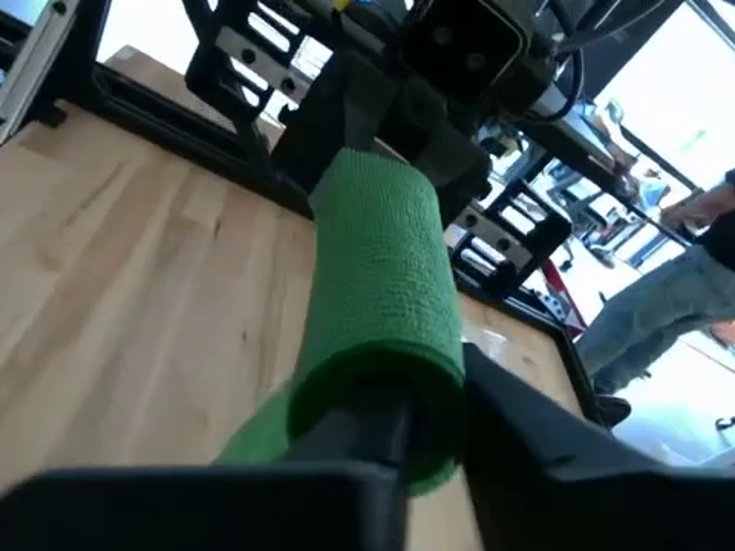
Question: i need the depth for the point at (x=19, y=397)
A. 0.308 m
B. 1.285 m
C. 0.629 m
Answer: A. 0.308 m

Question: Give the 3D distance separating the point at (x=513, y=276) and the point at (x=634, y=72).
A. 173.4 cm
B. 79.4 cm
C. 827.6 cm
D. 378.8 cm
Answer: D. 378.8 cm

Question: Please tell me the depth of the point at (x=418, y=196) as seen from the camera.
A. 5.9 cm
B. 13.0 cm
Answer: B. 13.0 cm

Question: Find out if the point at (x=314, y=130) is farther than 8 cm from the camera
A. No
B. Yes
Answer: B. Yes

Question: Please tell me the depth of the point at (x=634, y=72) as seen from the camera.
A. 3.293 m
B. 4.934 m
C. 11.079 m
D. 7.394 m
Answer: A. 3.293 m

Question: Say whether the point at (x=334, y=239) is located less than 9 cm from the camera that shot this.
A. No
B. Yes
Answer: A. No

